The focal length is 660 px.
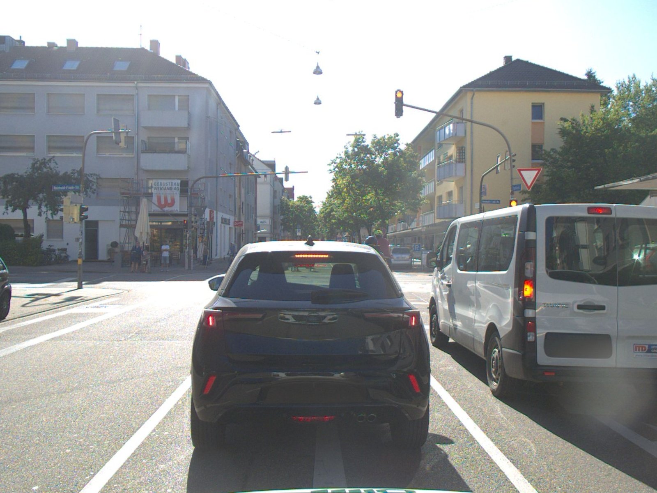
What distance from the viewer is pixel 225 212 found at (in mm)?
56491

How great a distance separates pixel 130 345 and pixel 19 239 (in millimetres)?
41128

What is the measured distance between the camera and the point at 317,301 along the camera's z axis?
15.2ft

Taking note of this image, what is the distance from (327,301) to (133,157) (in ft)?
146

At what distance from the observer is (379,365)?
4.49 m

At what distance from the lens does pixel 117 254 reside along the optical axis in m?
39.5

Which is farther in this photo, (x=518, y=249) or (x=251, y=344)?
(x=518, y=249)

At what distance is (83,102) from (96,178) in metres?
5.26

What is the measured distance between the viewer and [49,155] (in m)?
46.7

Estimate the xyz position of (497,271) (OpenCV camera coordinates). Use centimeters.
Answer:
(182, 26, 714)

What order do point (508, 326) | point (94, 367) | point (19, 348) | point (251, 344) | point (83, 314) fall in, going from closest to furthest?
point (251, 344) → point (508, 326) → point (94, 367) → point (19, 348) → point (83, 314)

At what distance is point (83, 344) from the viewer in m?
10.5

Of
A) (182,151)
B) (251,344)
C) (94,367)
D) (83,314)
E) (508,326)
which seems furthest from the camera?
(182,151)

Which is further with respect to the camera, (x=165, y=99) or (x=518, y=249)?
(x=165, y=99)

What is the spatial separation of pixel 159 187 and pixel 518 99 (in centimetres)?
2575

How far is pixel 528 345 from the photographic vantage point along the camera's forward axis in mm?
6396

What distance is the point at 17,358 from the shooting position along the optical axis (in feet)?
30.1

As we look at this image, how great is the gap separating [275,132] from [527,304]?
4154 cm

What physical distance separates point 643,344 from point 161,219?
43.1 m

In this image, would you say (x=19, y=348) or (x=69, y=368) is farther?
(x=19, y=348)

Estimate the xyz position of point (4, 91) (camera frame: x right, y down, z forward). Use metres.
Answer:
(-22.73, -10.34, 46.45)

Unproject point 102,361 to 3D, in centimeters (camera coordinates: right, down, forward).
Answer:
(-297, 144, 873)

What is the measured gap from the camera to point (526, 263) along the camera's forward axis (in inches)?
249
